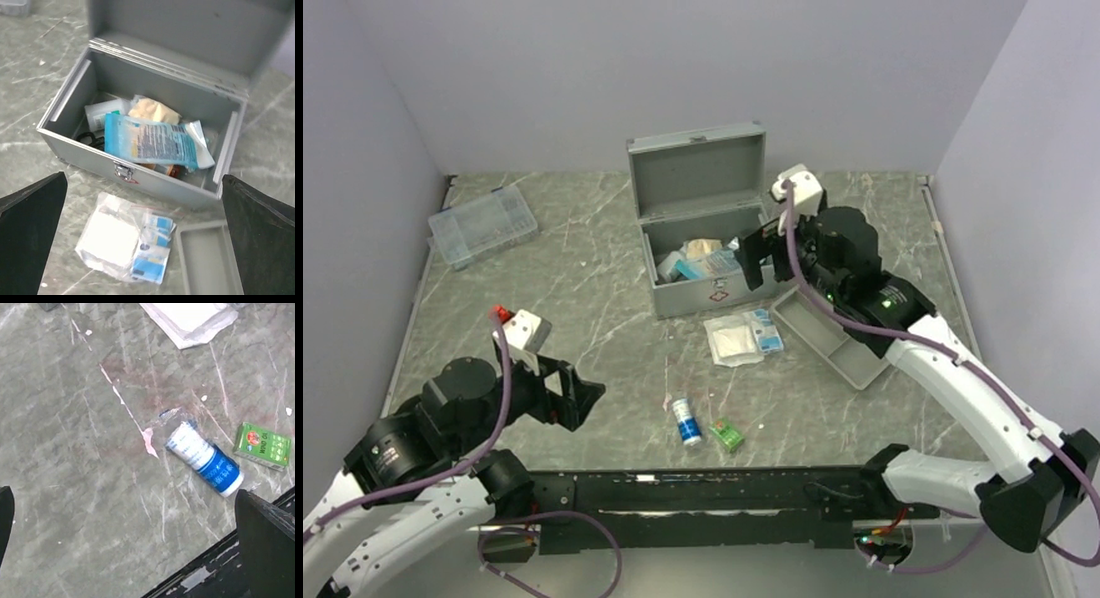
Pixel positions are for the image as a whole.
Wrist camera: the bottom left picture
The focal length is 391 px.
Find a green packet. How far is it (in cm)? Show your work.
Location: (262, 443)
Endpoints: (236, 436), (289, 456)
Size in pixels = √((289 - 236)² + (456 - 436)²) = 57 px
Real size ≈ 6.1 cm
Distance = focal length · real size / size in pixels = 391 · 6.1 / 57 = 41.8 cm
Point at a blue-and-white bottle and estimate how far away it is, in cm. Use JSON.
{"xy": [204, 464], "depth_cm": 37.6}
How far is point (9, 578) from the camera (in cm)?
33.1
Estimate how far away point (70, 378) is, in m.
0.393
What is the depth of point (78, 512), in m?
0.360
